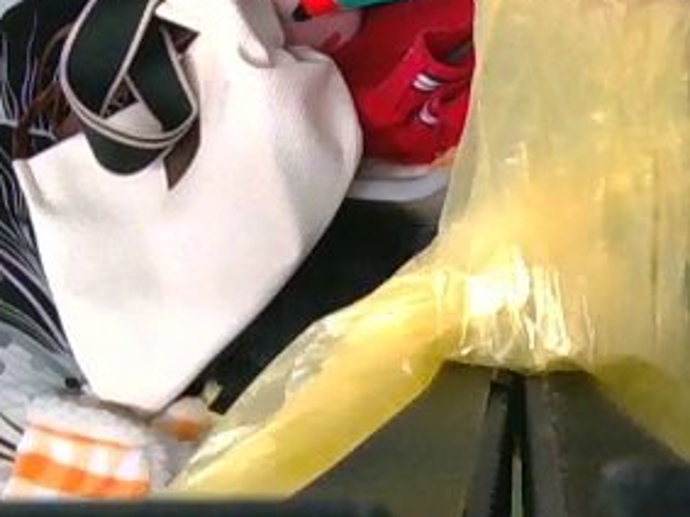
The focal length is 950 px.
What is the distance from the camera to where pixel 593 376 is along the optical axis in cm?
10.9

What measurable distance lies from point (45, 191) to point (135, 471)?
0.706ft

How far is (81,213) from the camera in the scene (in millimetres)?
705

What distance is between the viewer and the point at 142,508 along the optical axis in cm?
3.6

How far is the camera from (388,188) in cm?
57.4

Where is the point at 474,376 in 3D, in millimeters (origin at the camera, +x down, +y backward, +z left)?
(14, -111, -15)

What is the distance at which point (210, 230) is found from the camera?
25.30 inches

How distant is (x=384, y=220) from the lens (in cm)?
61.0

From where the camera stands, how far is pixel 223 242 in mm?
634

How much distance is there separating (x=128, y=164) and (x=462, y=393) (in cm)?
59.8

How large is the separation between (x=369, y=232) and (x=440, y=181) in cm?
8.2

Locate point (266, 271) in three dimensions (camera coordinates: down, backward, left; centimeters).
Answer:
(0.8, -60.6, 4.6)

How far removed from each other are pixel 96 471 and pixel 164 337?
3.72 inches

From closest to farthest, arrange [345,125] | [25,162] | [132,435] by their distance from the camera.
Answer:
[345,125]
[132,435]
[25,162]

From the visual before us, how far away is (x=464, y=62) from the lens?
1.787 feet

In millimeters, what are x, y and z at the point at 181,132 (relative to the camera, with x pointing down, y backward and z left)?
(-85, -664, 107)

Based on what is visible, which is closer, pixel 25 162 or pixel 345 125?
pixel 345 125

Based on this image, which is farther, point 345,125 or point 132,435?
point 132,435

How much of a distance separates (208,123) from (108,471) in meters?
0.23

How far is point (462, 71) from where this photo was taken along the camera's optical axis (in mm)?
528

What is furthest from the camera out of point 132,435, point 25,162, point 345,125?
point 25,162

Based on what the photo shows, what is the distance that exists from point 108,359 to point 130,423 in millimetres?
61
